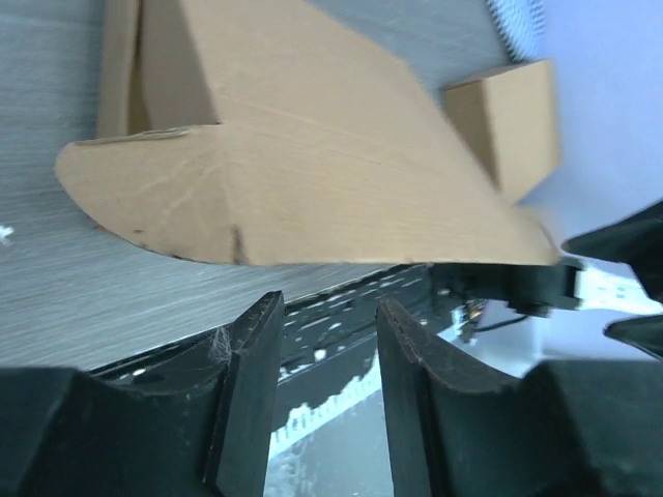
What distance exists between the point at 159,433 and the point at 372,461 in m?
0.485

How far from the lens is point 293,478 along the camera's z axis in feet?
1.295

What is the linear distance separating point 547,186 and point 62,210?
81.6 centimetres

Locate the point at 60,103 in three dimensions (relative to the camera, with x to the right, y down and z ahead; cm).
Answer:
(-17.3, -9.4, 25.5)

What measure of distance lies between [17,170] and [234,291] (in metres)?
0.171

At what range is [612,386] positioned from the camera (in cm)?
3.3

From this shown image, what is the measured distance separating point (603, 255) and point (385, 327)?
0.296 metres

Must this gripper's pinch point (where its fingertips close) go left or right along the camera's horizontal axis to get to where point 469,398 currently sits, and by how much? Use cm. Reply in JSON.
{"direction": "right", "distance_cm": 1.9}

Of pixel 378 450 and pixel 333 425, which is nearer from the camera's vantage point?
pixel 333 425

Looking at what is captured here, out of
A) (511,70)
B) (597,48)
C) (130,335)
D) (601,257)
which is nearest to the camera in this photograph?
(130,335)

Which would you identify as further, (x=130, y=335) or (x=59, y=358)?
(x=130, y=335)

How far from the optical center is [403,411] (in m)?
0.093

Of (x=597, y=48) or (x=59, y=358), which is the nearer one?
(x=59, y=358)

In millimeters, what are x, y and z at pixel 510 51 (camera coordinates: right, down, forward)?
(309, -345, 695)

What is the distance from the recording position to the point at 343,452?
1.451 ft

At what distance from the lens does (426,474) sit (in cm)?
7.2

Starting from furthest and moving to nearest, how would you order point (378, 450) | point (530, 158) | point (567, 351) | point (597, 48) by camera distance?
point (567, 351), point (597, 48), point (530, 158), point (378, 450)

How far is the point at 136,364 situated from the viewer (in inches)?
11.49

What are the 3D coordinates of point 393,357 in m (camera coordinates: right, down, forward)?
(0.016, 0.028, 0.106)

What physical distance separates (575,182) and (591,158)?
0.049 m

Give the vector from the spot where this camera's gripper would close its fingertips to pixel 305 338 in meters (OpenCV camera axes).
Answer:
(-0.024, 0.070, 0.252)

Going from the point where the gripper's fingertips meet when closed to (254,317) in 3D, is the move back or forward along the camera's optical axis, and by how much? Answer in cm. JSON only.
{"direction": "back", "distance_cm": 3.3}

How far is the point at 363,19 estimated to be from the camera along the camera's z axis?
44.4 cm

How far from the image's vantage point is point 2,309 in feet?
0.781

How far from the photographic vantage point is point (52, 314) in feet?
0.837

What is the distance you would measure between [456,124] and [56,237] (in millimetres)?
494

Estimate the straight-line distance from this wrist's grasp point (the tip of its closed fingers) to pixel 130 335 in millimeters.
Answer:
203
